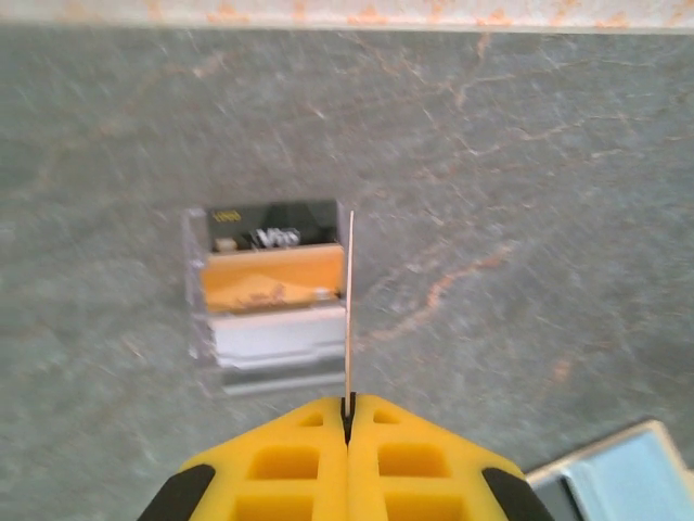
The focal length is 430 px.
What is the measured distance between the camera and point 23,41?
1.239 ft

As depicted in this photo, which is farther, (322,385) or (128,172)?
(128,172)

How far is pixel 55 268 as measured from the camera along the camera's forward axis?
0.314m

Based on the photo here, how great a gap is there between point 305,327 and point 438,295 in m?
0.120

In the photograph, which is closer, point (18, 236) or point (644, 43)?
point (18, 236)

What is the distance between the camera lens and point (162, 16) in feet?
1.324

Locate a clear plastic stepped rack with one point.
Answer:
(197,327)

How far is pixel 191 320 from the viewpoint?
31.1cm

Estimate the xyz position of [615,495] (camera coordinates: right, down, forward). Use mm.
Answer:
(192, 164, 296)

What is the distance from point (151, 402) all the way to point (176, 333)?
4.9 centimetres

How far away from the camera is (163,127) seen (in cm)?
36.3

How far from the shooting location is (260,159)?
36.2 centimetres

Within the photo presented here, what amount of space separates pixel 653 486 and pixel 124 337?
39.2cm

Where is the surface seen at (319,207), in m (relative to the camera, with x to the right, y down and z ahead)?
(-0.015, -0.035, 0.281)

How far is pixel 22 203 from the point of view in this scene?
1.076 ft

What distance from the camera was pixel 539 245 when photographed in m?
0.363

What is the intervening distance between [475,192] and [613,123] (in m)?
0.174

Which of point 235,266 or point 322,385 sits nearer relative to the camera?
point 235,266

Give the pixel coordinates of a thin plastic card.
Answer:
(349, 305)
